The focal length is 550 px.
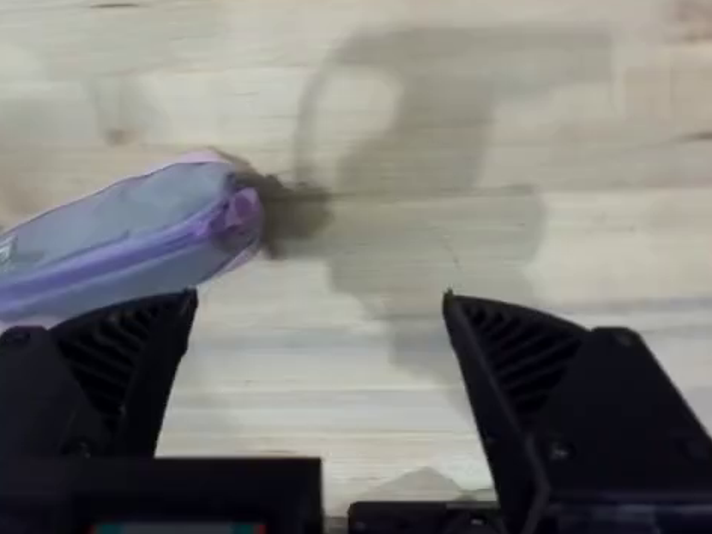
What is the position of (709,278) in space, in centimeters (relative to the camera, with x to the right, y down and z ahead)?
(24.6, 0.8, 40.5)

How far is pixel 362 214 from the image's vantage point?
1.284ft

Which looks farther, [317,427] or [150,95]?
[317,427]

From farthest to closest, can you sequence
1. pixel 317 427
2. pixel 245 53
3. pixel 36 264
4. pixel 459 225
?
pixel 317 427, pixel 459 225, pixel 245 53, pixel 36 264

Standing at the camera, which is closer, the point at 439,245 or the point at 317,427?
the point at 439,245

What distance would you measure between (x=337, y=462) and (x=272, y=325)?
126 mm

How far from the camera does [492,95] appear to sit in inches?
14.56

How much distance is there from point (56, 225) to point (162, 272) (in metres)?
0.086

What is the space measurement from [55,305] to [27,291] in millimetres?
17

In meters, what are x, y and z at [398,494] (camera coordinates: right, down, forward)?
(0.034, 0.183, 0.452)

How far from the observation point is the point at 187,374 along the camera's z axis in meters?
0.424

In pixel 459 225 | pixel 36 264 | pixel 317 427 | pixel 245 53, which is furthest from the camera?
pixel 317 427

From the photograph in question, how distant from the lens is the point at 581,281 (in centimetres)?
40.5

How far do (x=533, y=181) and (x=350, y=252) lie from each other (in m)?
0.134

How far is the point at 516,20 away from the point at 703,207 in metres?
0.180

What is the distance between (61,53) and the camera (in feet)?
1.171

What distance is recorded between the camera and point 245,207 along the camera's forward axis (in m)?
0.347

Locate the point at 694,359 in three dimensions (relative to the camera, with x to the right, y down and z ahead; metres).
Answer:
(0.245, 0.067, 0.421)

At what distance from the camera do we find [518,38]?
1.181 feet

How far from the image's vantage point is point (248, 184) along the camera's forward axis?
0.384 meters

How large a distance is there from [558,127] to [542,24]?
0.216 ft

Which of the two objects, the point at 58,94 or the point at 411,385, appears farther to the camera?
the point at 411,385

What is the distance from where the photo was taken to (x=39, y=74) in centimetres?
36.1
